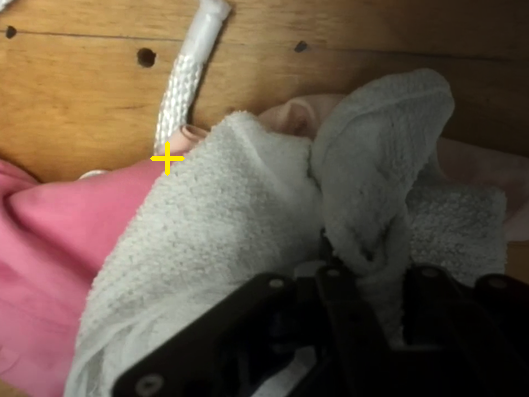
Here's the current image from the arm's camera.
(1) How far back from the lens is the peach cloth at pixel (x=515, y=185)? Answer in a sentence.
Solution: It's roughly 186 millimetres from the lens.
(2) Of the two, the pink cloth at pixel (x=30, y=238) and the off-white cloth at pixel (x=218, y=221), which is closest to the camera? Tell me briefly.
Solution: The off-white cloth.
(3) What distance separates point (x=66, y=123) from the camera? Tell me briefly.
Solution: Close to 223 millimetres.
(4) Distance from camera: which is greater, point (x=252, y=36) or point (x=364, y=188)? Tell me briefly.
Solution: Point (x=252, y=36).
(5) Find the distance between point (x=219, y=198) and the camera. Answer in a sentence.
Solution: It's 147 millimetres away.
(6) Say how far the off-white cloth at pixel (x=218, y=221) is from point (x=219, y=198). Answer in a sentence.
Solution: It comes to 8 millimetres.
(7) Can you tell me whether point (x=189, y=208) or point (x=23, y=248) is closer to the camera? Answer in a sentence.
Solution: Pretty sure it's point (x=189, y=208).
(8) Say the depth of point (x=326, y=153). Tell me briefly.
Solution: 147 millimetres or so.
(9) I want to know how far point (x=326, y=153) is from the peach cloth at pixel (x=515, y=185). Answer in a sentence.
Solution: They're about 104 millimetres apart.
